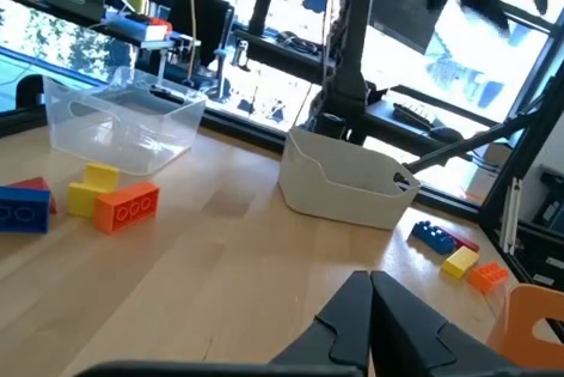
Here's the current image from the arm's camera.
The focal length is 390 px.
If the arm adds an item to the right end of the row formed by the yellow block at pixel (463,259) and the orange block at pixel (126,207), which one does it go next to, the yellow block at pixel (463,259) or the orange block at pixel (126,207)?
The yellow block
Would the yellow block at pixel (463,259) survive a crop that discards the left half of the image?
Yes
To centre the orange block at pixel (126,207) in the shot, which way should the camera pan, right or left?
Left
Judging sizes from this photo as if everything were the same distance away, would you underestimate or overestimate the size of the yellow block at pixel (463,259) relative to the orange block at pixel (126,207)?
Underestimate
